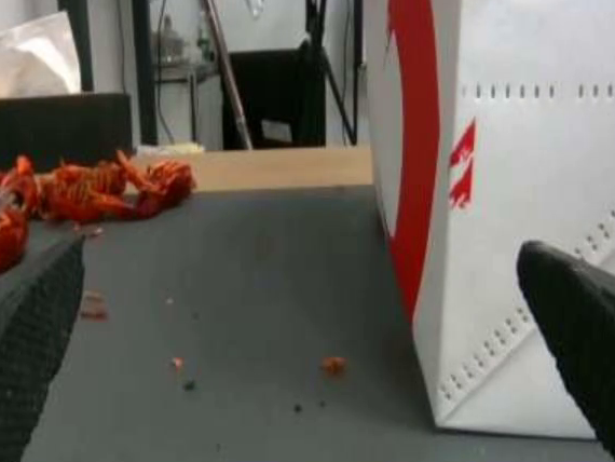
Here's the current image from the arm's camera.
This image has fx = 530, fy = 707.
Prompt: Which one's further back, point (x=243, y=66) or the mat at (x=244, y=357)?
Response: Point (x=243, y=66).

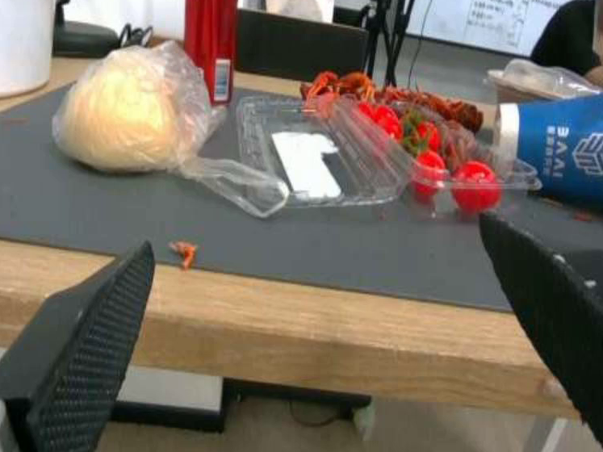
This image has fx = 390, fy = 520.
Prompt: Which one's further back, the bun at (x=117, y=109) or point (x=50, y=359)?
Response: The bun at (x=117, y=109).

